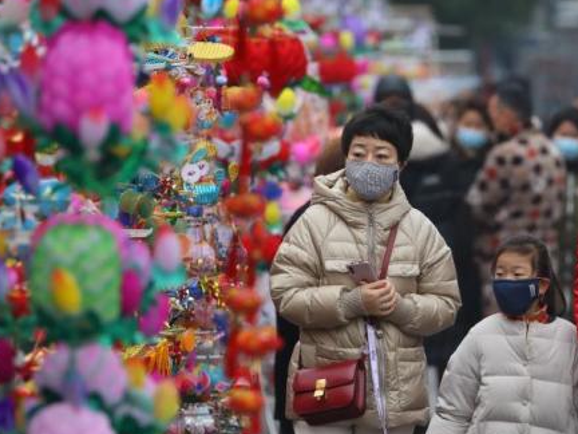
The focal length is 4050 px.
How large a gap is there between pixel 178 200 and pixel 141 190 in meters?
0.58

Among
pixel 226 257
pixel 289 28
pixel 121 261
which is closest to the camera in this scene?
pixel 121 261

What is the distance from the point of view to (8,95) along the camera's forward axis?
963cm

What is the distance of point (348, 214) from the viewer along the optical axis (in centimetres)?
1394

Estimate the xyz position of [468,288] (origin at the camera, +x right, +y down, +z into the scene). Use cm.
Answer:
(99, 40, 2238)

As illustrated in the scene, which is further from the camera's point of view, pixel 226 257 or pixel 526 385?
pixel 226 257

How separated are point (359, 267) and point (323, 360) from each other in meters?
0.46

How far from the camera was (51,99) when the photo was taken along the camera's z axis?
30.7 feet

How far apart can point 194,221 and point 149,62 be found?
101 centimetres

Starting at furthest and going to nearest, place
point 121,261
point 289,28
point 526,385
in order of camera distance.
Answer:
point 289,28
point 526,385
point 121,261

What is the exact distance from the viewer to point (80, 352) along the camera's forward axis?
944cm

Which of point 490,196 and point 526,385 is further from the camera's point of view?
point 490,196

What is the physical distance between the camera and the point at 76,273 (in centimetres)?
937

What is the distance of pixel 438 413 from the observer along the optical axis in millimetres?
13858

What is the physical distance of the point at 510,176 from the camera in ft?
73.3

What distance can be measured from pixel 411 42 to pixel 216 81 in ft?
123

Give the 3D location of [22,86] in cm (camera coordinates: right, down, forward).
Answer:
(-63, -31, 957)

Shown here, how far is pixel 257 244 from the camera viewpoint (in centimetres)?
1126

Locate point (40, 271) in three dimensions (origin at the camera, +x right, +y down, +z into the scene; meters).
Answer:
(-0.58, 0.13, 9.43)

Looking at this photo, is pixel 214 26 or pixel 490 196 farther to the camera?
pixel 490 196

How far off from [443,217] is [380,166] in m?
7.22

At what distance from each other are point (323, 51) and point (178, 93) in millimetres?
15773

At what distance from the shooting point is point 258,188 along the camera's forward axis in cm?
1618
